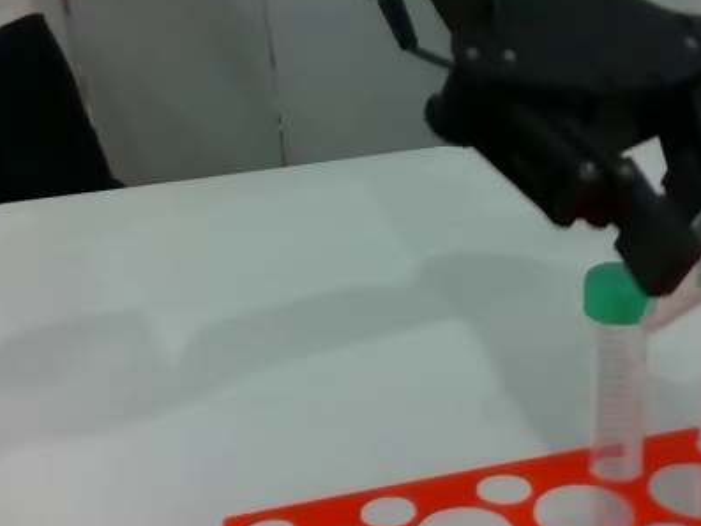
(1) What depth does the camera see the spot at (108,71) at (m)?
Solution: About 2.069 m
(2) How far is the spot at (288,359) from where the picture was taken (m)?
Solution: About 0.554 m
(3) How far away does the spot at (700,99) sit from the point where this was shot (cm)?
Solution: About 30.8 cm
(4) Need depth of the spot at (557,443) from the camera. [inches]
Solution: About 18.5 in
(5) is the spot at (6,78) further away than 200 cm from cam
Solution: No
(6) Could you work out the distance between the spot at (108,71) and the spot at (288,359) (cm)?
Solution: About 162.7 cm
